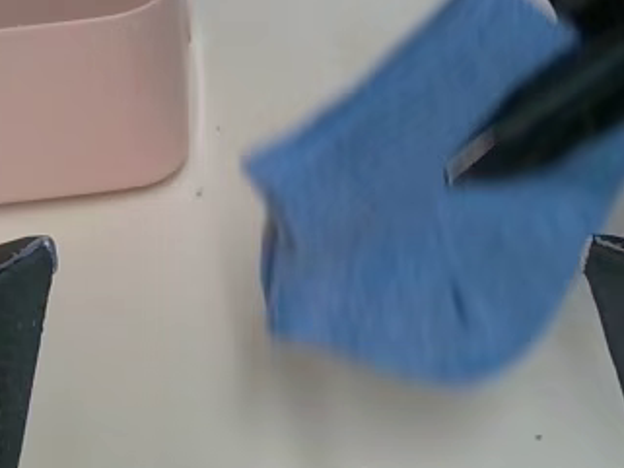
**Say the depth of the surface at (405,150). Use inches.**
9.3in

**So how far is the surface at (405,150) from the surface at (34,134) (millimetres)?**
167mm

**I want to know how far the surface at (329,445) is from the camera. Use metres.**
0.260m

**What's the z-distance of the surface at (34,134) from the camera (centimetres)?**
31.5cm

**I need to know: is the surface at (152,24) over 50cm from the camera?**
No

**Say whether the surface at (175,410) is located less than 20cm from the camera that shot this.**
No

